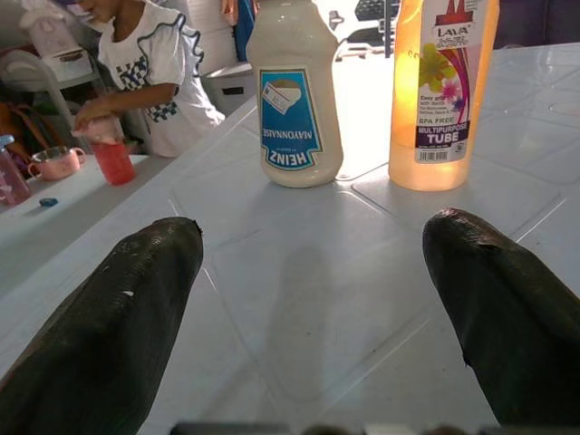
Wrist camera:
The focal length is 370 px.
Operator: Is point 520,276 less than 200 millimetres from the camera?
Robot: yep
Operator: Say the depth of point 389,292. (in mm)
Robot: 168 millimetres or so.
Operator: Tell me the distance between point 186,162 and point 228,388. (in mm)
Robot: 240 millimetres
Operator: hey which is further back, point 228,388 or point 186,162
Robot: I'd go with point 186,162.
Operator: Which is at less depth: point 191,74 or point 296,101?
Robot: Should be point 296,101.
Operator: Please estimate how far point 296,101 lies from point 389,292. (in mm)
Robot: That's roughly 133 millimetres.
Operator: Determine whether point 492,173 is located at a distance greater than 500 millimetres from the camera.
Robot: nope
